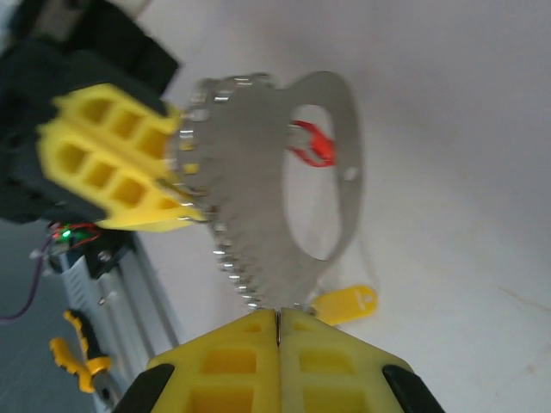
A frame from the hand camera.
the yellow plastic tag depth (m) = 0.24
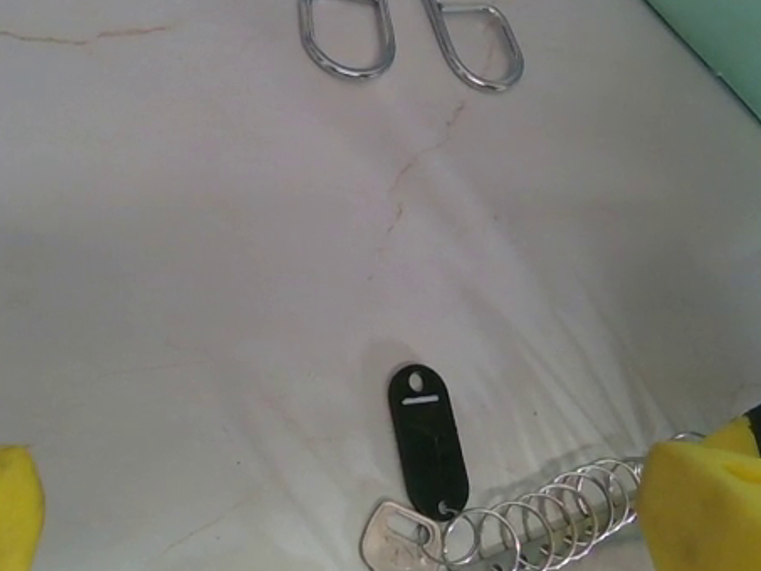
the black tag depth (m) = 0.21
